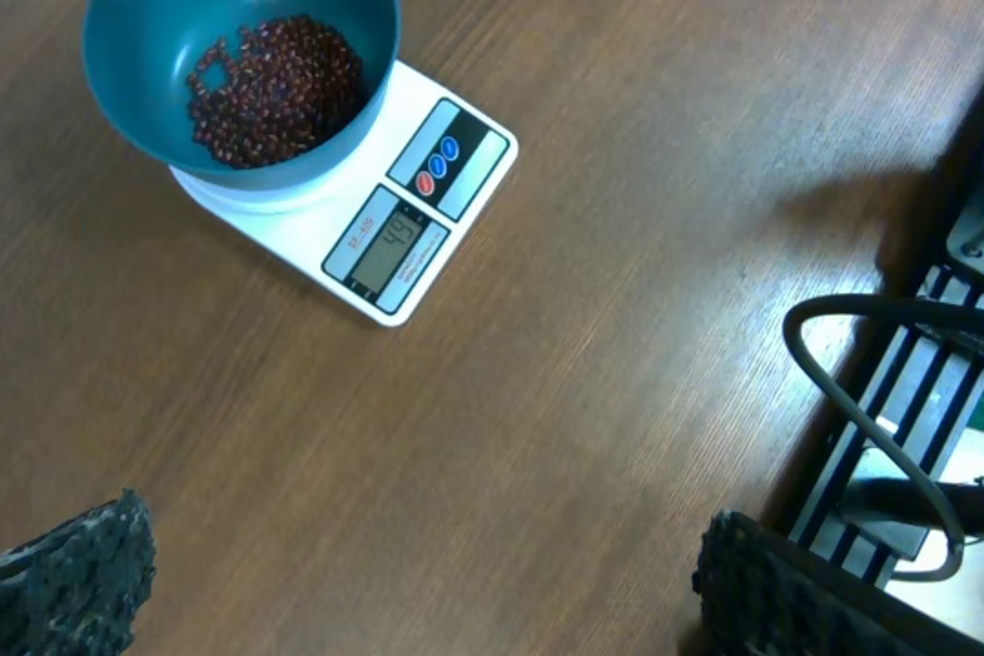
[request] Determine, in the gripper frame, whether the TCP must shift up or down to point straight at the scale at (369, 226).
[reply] To aim directly at the scale at (369, 226), the end effector must shift, in its own frame, down.
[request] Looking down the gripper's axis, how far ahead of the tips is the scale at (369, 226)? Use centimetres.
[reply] The fingertips would draw level with the scale at (369, 226) after a forward move of 29.6 cm.
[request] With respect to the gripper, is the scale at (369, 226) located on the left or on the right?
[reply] Horizontally, the scale at (369, 226) is offset from the gripper to the left.
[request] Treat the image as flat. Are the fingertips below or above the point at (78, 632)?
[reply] In the image, the fingertips are above the point at (78, 632).
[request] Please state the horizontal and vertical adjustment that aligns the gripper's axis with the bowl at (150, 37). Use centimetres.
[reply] To line the gripper up with the bowl at (150, 37) in its own frame, it should move 17.1 cm left and 7.5 cm up.
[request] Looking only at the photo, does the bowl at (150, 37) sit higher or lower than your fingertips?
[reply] In the photo, the bowl at (150, 37) appears higher than the fingertips.
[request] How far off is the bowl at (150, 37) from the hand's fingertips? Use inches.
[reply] The straight-line distance between the gripper tips and the bowl at (150, 37) is 14.6 in.
